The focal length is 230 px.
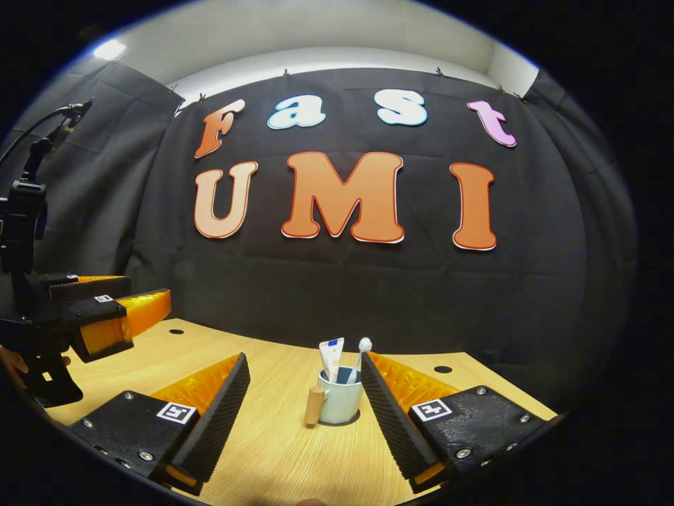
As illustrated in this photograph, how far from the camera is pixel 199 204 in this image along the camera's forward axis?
70.5 centimetres

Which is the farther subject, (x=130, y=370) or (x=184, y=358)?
(x=184, y=358)

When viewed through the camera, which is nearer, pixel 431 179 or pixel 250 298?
pixel 431 179

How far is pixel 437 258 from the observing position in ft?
1.975

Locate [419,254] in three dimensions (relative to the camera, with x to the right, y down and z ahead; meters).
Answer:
(0.235, 0.002, 0.609)

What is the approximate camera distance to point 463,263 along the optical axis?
59.0cm

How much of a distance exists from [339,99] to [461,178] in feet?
1.761

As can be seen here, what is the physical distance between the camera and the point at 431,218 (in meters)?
0.602

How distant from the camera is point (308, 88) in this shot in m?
0.685

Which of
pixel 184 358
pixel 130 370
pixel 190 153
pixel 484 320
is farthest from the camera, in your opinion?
pixel 190 153

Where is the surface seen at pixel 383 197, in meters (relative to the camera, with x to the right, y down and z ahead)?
(0.137, -0.179, 0.617)

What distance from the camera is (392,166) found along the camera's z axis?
24.22 inches

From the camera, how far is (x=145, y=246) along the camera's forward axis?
0.612 meters

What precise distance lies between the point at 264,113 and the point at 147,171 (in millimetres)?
546

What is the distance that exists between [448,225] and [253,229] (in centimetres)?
59.7

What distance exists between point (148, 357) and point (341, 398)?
0.481 metres

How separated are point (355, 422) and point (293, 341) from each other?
42.0cm

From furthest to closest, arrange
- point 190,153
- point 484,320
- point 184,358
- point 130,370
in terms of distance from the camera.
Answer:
point 190,153 > point 484,320 > point 184,358 > point 130,370

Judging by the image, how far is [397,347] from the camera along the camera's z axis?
62.1cm

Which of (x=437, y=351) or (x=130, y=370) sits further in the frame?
(x=437, y=351)

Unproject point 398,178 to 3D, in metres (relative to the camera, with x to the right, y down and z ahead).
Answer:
(0.187, -0.244, 0.614)

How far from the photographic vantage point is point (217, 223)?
0.693 m

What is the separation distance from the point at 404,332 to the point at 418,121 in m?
0.776
